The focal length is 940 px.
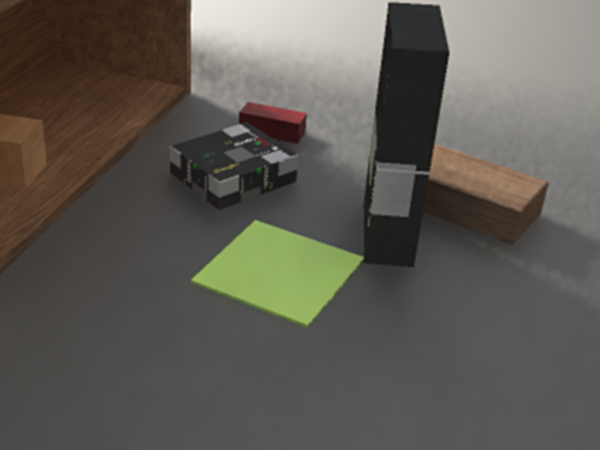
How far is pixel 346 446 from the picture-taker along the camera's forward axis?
567 millimetres

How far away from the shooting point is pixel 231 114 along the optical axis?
92.5cm

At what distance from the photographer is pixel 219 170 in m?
0.777

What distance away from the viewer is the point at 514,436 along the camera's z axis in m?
0.585

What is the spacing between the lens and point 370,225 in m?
0.708

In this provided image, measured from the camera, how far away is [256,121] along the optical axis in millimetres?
884

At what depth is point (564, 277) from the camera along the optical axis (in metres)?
0.730

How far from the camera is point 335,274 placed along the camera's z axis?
0.708 meters

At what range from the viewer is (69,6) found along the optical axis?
0.944 metres
